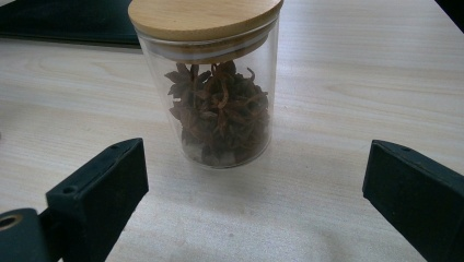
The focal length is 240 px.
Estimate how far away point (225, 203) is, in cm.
12.9
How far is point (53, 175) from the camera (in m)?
0.151
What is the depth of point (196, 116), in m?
0.116
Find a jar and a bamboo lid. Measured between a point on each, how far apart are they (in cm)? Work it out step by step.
Jar: at (208, 38), depth ≈ 8.5 cm
Bamboo lid: at (174, 20), depth ≈ 8.9 cm
Difference across the image ≈ 1.6 cm
Depth difference = 8.9 - 8.5 = 0.4 cm
Distance = sqrt(difference across the image^2 + depth difference^2) = sqrt(1.6^2 + 0.4^2) = 1.6 cm
